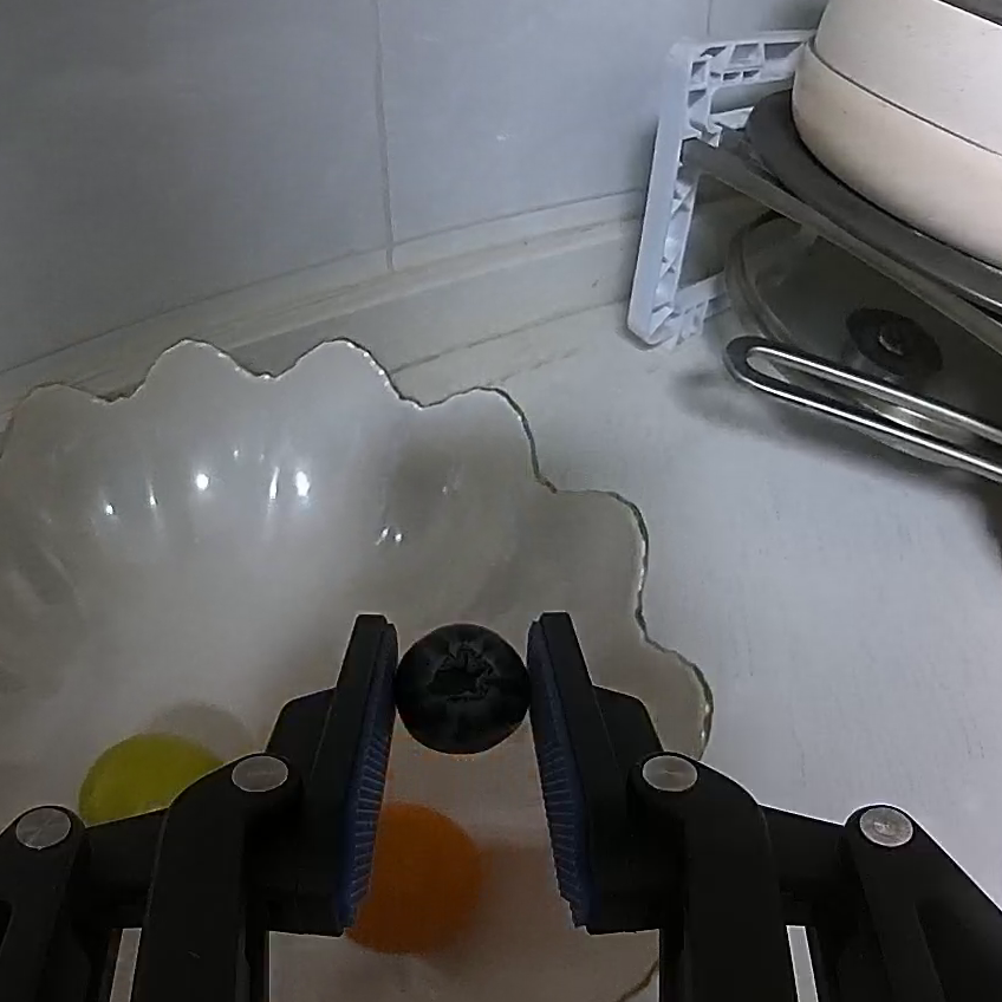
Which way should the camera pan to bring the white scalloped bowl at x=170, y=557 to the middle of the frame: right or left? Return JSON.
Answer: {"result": "left"}
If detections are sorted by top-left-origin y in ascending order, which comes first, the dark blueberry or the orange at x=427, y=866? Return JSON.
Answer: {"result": "the dark blueberry"}
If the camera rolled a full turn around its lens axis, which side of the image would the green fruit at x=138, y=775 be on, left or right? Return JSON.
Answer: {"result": "left"}
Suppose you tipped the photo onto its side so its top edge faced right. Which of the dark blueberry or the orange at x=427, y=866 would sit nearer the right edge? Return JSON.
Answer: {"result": "the dark blueberry"}
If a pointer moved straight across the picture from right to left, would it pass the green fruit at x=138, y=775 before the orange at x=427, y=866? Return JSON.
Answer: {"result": "no"}
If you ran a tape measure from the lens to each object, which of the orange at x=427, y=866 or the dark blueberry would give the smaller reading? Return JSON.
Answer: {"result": "the dark blueberry"}
